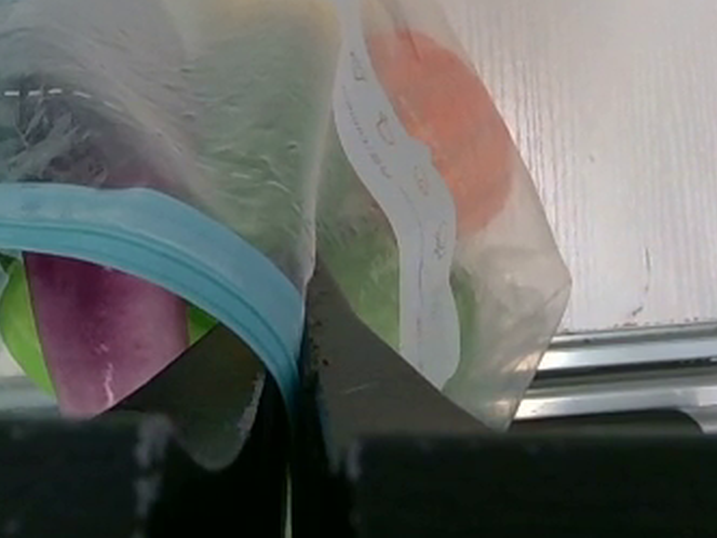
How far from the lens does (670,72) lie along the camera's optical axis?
372 mm

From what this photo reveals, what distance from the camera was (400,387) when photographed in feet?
0.316

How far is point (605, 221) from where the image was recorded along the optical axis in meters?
0.386

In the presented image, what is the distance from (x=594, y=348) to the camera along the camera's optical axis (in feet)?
1.311

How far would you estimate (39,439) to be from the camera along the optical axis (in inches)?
1.53

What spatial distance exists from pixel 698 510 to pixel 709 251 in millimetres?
380

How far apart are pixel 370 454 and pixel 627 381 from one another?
38.7cm

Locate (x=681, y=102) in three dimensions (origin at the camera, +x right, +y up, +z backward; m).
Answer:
(0.141, 0.074, -0.375)

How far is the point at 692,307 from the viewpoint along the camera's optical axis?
0.397 m

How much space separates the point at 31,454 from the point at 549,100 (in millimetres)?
359

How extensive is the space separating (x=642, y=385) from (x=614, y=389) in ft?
0.044

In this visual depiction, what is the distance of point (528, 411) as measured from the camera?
40.4 cm

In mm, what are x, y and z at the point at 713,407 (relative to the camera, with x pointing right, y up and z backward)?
(165, -64, -410)

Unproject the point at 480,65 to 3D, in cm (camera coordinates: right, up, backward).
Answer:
(5.2, 9.0, -36.8)

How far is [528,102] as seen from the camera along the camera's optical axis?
37.3cm

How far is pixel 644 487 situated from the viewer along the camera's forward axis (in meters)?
0.040
